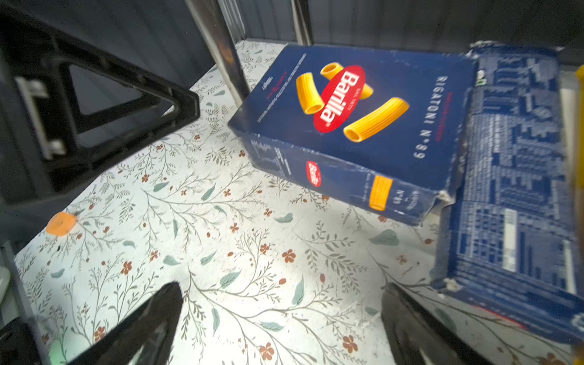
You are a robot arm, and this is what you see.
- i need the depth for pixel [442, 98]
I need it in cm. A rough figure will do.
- 17 centimeters
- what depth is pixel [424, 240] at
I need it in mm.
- 243 millimeters
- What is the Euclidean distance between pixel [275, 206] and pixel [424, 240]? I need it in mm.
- 196 millimeters
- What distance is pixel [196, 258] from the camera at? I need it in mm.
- 296 millimeters
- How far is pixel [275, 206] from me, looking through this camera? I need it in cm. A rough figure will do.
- 31 centimeters
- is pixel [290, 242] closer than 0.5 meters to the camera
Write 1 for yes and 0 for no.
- 1
